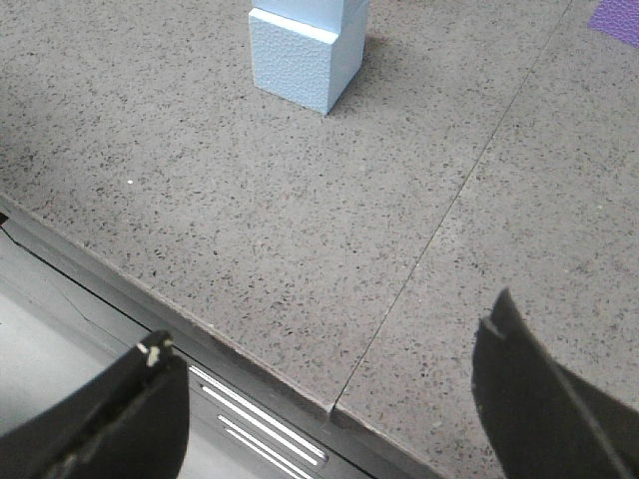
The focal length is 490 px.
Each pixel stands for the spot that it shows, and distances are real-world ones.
| point (600, 233) distance from point (255, 18) | 25.4 centimeters |
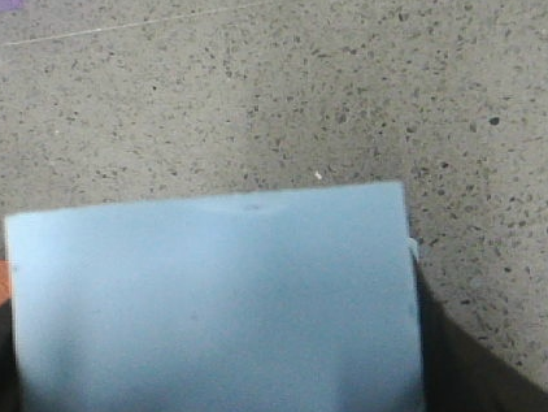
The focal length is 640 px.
| point (47, 47) distance from point (157, 38) | 7.0 centimeters |
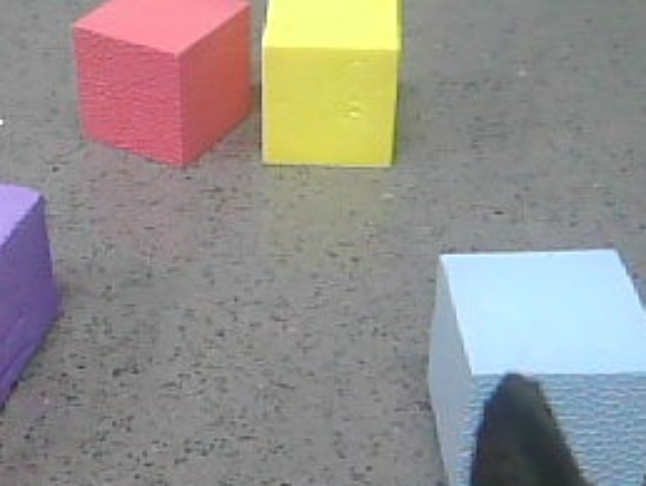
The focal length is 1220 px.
| point (637, 422) distance from point (505, 41) | 34.0 centimeters |
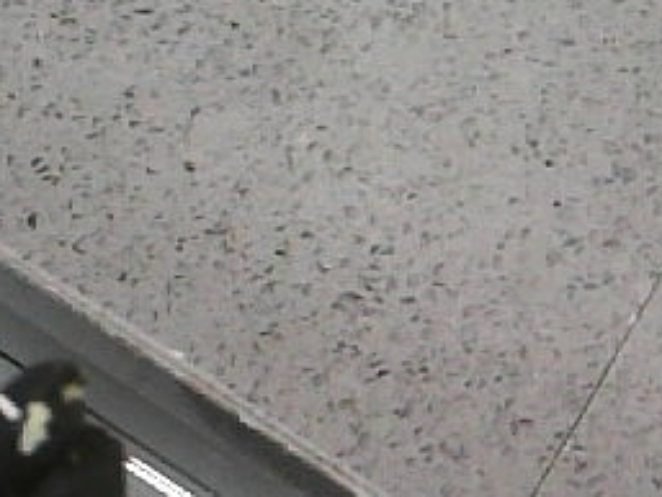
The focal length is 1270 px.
| point (197, 333) distance from point (387, 14) | 9.2 centimeters |
